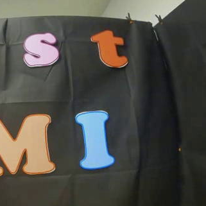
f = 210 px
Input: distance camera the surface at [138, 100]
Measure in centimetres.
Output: Roughly 111.9 cm.
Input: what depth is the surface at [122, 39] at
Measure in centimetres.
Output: It's 129.4 cm away.
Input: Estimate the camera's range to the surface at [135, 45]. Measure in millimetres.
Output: 1290 mm or so.
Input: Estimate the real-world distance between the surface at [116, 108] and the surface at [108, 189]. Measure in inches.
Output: My estimate is 17.5 in.
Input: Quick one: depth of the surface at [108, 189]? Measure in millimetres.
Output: That's 893 mm.
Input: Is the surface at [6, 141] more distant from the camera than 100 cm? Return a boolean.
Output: false
